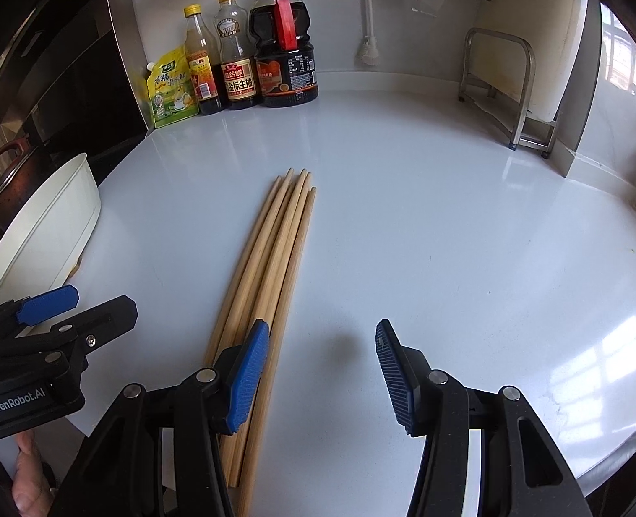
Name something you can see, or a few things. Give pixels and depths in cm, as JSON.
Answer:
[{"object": "loose chopsticks", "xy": [274, 250], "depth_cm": 16.5}, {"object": "sauce bottles", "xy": [241, 65], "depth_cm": 34.0}, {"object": "white counter", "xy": [447, 216], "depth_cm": 18.6}]

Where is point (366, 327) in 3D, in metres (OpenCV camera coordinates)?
(0.027, 0.038, 0.139)

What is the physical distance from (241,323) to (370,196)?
142 mm

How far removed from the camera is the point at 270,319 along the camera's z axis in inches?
5.49

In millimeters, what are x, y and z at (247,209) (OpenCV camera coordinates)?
(-61, -42, 213)

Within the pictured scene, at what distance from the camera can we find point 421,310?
5.55 inches

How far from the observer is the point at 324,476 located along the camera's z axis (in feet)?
0.296

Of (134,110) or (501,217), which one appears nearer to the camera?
(501,217)

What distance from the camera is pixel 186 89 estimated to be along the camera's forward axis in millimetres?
406

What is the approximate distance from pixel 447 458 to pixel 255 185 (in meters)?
0.243

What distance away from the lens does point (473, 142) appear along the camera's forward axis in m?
0.267

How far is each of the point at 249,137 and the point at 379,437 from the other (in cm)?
35.2

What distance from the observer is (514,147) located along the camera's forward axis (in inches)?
10.05

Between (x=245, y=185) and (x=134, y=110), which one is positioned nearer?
(x=245, y=185)

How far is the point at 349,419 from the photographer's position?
0.355ft

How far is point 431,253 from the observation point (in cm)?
16.5

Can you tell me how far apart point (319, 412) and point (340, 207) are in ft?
0.488

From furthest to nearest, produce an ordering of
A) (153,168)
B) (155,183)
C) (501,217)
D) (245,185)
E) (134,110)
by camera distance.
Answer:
(134,110)
(153,168)
(155,183)
(245,185)
(501,217)
